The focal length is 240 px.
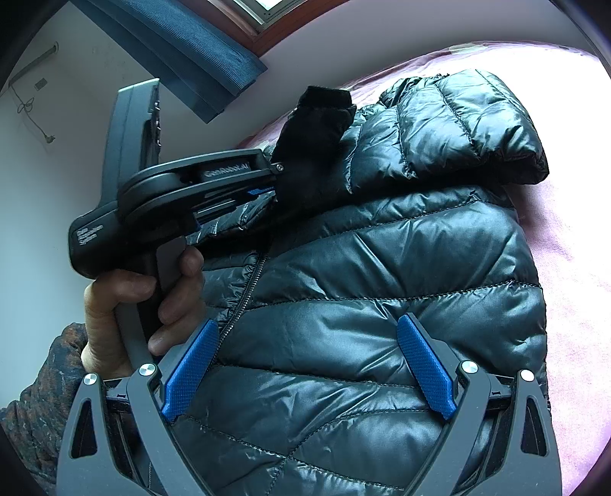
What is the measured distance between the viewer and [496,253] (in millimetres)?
88

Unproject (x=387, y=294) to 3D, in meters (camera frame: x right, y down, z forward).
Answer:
(0.046, 0.025, 0.124)

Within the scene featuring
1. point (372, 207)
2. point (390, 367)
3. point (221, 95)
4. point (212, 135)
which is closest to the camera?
point (390, 367)

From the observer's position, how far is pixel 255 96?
2.216ft

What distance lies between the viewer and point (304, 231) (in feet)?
0.642

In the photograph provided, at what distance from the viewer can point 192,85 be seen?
55.6cm

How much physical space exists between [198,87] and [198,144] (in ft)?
1.192

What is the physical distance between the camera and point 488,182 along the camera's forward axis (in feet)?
0.366

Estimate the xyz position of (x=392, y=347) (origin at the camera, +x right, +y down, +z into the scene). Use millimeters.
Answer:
(44, 50, 105)

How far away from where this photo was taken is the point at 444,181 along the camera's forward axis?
5.12 inches

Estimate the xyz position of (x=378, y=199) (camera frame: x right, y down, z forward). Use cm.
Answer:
(5.1, -3.4, 15.7)

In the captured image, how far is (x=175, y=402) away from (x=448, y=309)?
4.87 inches

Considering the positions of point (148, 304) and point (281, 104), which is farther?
point (281, 104)

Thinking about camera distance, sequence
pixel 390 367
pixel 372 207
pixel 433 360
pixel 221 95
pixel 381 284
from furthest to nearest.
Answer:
pixel 221 95 → pixel 372 207 → pixel 381 284 → pixel 390 367 → pixel 433 360

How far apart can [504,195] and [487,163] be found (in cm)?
2.2

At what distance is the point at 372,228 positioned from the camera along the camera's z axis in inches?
5.89

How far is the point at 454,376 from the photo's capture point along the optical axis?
0.062 meters

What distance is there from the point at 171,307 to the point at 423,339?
13.0cm

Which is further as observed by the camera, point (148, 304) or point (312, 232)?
point (312, 232)

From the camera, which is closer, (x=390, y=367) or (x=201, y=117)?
(x=390, y=367)

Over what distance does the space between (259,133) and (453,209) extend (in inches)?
28.75

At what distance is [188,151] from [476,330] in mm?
1173

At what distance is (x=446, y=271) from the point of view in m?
0.105
